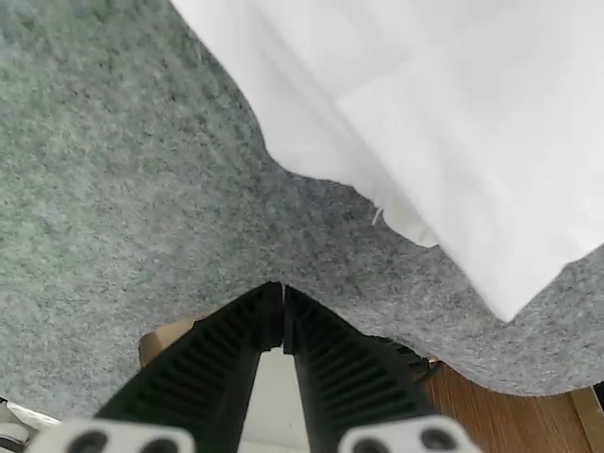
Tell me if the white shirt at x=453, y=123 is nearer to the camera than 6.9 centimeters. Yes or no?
No.
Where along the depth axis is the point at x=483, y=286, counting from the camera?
Around 10.4 centimeters.
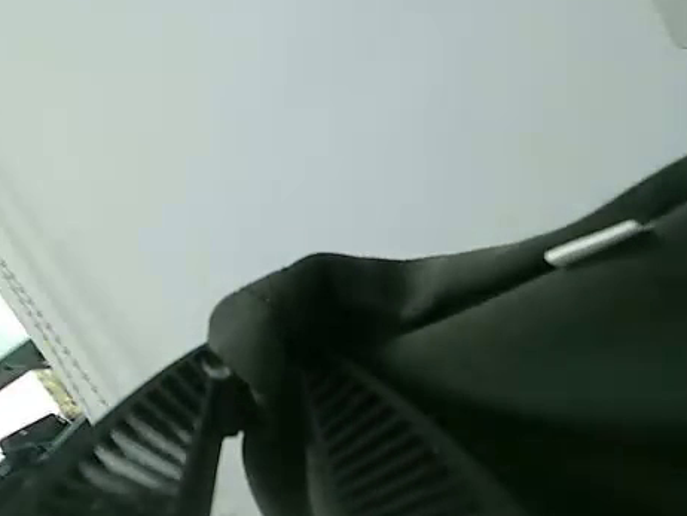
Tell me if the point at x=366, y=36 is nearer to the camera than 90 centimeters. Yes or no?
Yes.
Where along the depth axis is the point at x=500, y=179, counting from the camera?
Around 56.7 centimeters.
